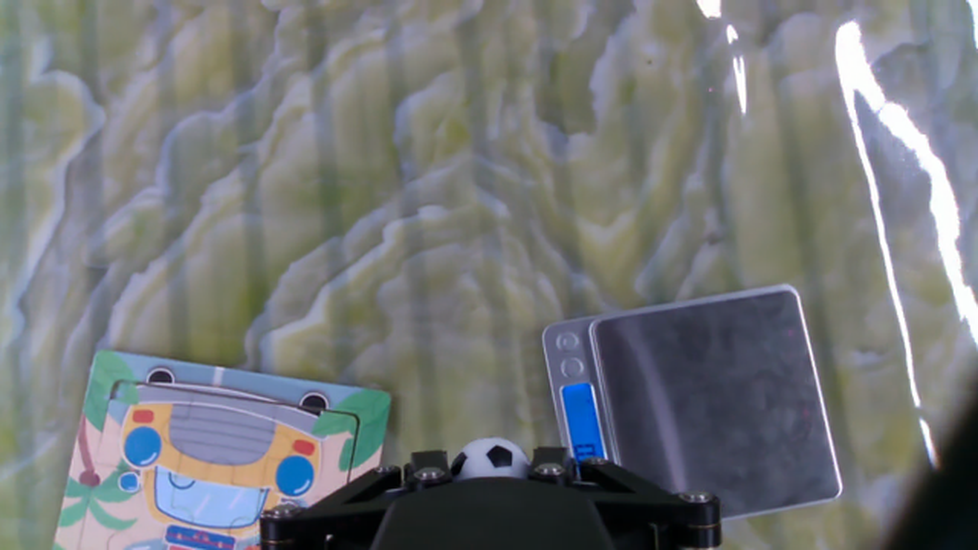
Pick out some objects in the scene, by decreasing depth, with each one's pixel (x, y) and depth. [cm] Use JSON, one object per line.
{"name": "colorful car puzzle board", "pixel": [168, 454], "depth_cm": 33.1}
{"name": "silver digital scale", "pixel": [722, 396], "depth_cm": 32.6}

